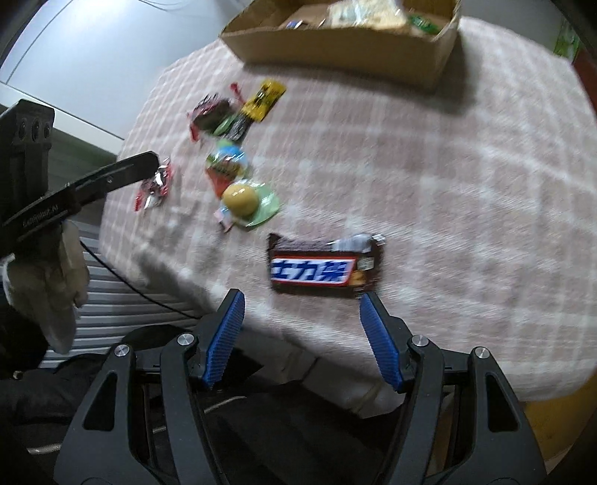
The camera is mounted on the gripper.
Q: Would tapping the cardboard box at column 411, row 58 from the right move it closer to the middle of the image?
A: Yes
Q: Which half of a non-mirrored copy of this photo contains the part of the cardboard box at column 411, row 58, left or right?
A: Right
